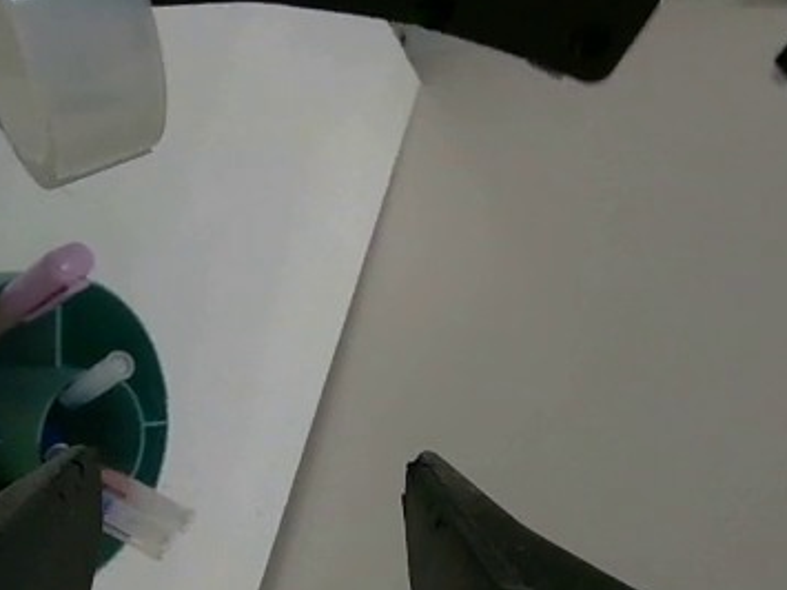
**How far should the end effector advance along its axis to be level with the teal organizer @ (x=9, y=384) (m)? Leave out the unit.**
0.152

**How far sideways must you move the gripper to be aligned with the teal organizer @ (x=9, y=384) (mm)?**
left: 114

